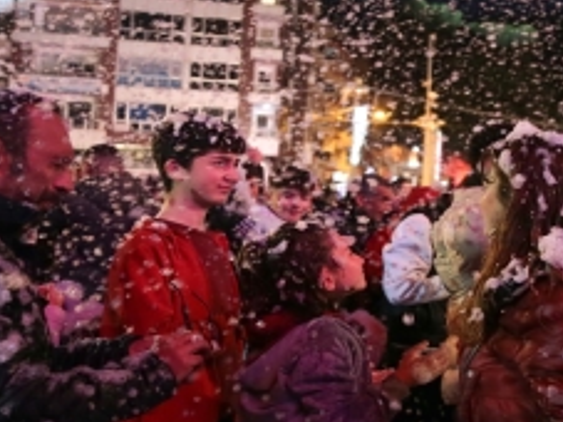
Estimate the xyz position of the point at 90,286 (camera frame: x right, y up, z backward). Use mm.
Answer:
(-1135, -470, -5738)

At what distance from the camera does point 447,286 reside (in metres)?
4.22

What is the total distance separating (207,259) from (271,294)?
18.2 inches

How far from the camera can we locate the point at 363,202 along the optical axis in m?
8.27

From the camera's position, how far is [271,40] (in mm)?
64895

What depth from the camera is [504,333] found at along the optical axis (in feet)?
6.47

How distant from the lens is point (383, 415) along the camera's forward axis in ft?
10.5

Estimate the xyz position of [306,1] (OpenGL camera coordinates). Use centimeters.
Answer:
(220, 1674, -7165)

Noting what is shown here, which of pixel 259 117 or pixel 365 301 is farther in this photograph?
pixel 259 117

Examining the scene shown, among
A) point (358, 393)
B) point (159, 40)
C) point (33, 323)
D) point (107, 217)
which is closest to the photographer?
point (33, 323)

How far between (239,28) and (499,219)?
6387 cm

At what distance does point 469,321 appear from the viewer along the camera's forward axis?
2206mm

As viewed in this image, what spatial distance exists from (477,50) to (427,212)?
43.1 meters

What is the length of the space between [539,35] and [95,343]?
42985 millimetres

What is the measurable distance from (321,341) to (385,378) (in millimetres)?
453

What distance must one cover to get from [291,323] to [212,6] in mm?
63274

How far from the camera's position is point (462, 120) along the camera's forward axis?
4766 cm

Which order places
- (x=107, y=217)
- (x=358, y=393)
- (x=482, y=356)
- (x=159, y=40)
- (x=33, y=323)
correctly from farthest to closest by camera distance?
(x=159, y=40) → (x=107, y=217) → (x=358, y=393) → (x=33, y=323) → (x=482, y=356)

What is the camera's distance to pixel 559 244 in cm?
195

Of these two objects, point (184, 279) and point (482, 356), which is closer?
point (482, 356)

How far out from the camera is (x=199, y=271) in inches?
139

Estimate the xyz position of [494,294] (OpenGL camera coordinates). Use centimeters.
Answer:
(50, -20, -200)
